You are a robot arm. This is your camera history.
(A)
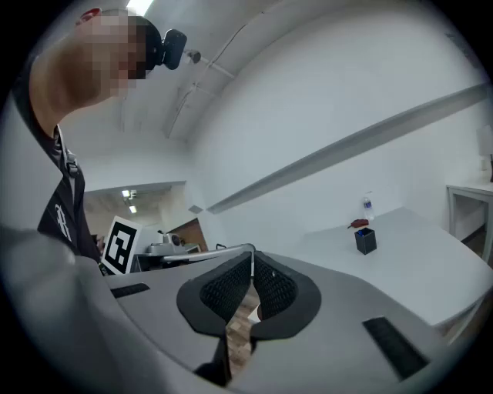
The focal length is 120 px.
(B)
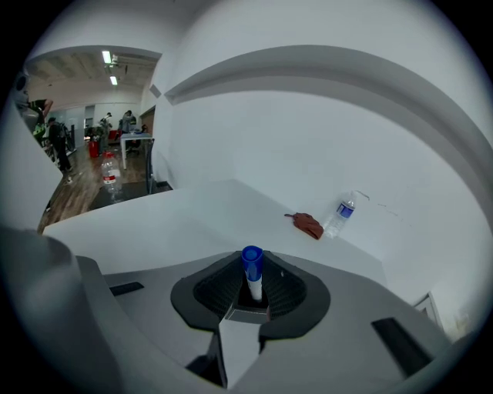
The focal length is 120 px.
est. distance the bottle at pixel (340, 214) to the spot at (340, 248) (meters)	0.14
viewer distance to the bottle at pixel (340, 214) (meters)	0.39
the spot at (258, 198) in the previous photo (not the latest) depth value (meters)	1.40
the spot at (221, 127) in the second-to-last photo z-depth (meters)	1.44
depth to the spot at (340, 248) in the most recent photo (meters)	0.38
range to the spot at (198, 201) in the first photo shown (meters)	1.94
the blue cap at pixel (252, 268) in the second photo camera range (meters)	0.10
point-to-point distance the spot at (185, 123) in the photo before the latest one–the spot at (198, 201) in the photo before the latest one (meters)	1.47
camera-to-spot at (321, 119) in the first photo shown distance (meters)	0.72
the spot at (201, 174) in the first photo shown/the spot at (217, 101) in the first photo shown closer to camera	spot at (217, 101) in the first photo shown
